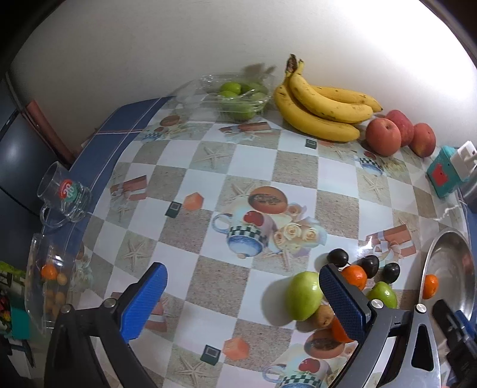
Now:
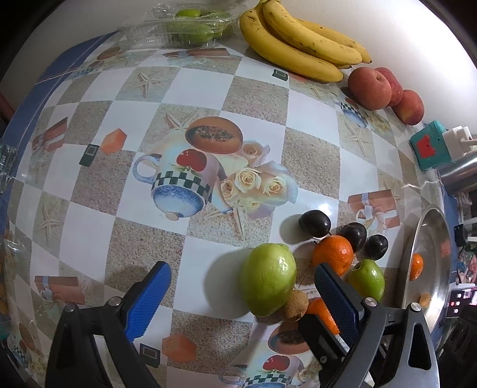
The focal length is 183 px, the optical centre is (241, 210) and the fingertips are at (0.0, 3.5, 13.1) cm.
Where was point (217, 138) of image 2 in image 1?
[270, 202]
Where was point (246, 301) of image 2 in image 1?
[289, 313]
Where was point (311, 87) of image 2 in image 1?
[335, 149]
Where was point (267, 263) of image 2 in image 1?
[302, 283]
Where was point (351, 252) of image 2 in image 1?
[363, 275]
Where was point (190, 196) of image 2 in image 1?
[254, 243]
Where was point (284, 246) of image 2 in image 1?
[316, 273]
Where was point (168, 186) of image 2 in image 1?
[238, 236]
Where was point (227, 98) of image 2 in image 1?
[274, 171]
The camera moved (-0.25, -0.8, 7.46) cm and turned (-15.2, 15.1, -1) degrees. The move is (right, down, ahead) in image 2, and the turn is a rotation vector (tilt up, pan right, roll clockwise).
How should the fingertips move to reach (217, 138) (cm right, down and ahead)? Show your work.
Same point in image 1: (270, 202)
Lens distortion: too large to triangulate
Depth by eye ≈ 15.4 cm
Right of the camera ≈ -2.2 cm
Down from the camera ≈ -6.4 cm
From the fingertips = (right, down, depth) - fingertips = (-2.2, -6.4, 15.4) - (0.0, 3.5, 13.1) = (-2.2, -9.9, 2.3) cm
Between the fingers? no
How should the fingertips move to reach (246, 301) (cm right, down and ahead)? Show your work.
Same point in image 1: (289, 313)
Lens distortion: too large to triangulate
Depth by eye ≈ 11.4 cm
Right of the camera ≈ 0.3 cm
Down from the camera ≈ 6.2 cm
From the fingertips = (right, down, depth) - fingertips = (0.3, 6.2, 11.4) - (0.0, 3.5, 13.1) = (0.3, 2.7, -1.7) cm
Between the fingers? no
